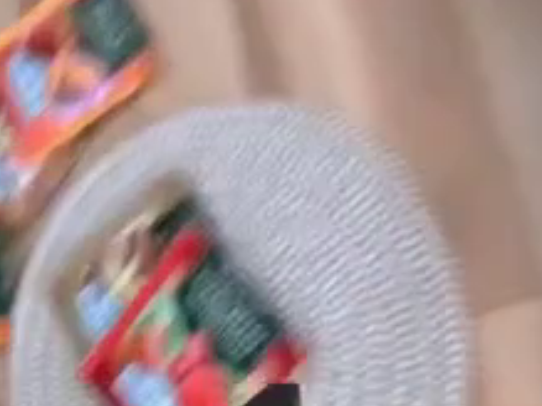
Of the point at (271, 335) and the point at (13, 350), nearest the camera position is the point at (271, 335).
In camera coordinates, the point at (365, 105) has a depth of twenty-nine centimetres.
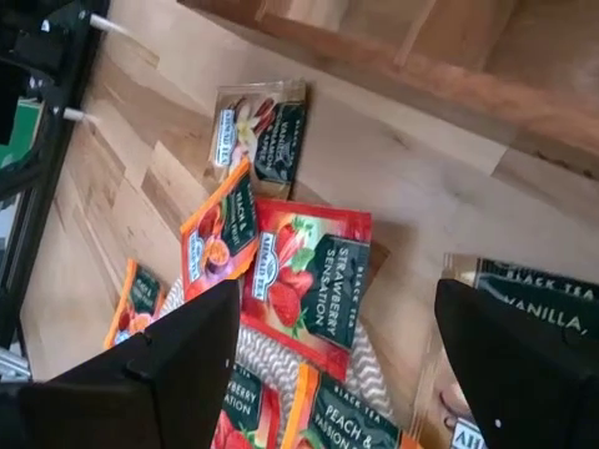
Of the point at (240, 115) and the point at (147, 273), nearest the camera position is the point at (240, 115).
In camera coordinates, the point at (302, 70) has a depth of twenty-one centimetres.
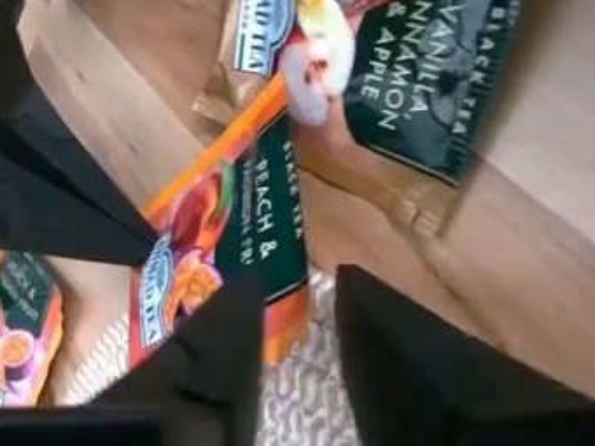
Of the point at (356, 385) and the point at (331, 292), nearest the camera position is the point at (356, 385).
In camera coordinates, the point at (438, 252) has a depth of twelve centimetres.
